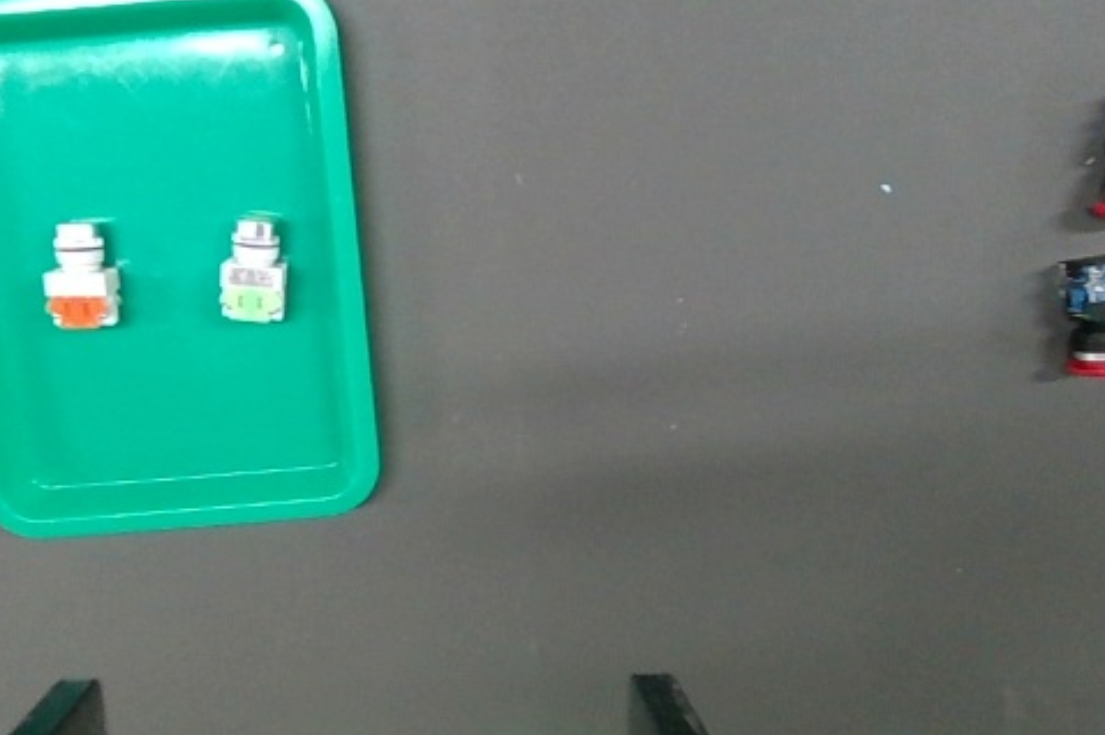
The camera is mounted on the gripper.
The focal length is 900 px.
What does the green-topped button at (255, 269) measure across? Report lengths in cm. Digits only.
4.1
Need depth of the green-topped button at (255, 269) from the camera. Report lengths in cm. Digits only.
54.3
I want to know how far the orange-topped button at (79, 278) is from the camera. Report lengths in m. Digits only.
0.543
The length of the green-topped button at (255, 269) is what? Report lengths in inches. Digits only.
2.5
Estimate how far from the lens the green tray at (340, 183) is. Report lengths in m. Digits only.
0.532
